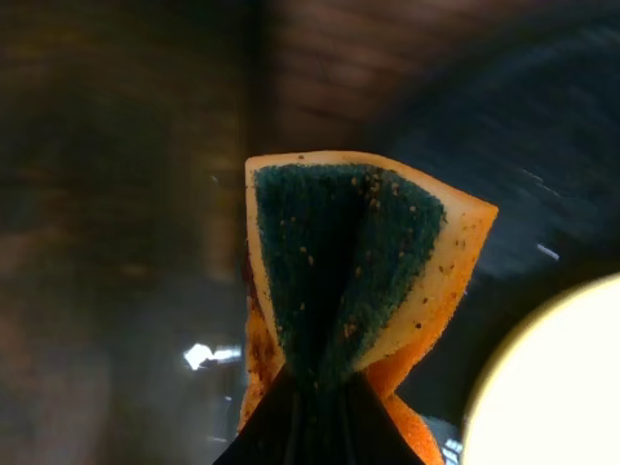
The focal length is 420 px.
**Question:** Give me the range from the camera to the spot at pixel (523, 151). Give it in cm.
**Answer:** 18.9 cm

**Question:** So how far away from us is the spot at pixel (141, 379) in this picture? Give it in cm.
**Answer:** 19.4 cm

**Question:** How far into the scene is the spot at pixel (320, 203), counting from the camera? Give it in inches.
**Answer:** 3.3 in

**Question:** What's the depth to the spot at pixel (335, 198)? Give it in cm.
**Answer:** 8.5 cm

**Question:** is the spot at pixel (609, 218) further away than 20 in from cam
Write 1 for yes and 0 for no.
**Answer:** 0

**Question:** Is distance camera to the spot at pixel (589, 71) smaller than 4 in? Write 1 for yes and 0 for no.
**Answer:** 0

